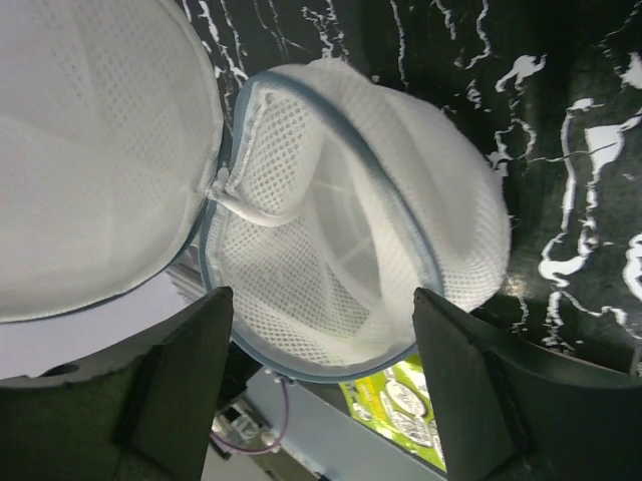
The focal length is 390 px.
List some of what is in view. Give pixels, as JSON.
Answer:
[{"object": "laundry bag", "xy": [451, 200]}]

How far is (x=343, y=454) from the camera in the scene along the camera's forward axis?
68.8 cm

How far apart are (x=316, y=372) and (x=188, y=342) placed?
118 millimetres

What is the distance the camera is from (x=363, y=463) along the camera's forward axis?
637 mm

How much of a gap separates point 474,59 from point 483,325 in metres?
0.14

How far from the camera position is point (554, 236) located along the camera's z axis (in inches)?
8.26

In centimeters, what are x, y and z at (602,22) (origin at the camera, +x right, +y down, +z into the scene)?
(10.6, -8.5, 14.9)

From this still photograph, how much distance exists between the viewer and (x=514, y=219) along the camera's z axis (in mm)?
220

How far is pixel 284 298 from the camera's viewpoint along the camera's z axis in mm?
218

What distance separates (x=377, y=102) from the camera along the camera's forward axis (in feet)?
0.48

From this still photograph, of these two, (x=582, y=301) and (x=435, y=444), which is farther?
(x=435, y=444)

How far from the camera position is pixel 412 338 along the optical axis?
0.593ft

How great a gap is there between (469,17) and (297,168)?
0.10m

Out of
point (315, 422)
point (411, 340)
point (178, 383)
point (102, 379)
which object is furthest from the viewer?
point (315, 422)

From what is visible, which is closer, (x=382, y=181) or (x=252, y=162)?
(x=382, y=181)

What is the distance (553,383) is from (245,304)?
17.3 centimetres

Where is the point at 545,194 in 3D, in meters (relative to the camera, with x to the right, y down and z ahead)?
(0.113, -0.026, 0.200)

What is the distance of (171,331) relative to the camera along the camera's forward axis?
0.10 meters
